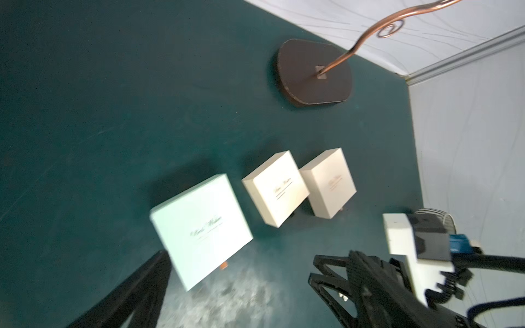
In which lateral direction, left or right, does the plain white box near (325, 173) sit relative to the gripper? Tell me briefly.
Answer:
Right, I think.
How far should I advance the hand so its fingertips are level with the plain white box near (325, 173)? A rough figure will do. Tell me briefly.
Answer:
Approximately 22 centimetres.
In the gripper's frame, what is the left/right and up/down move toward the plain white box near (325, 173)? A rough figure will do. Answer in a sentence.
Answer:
It's 11 centimetres to the right and 8 centimetres down.
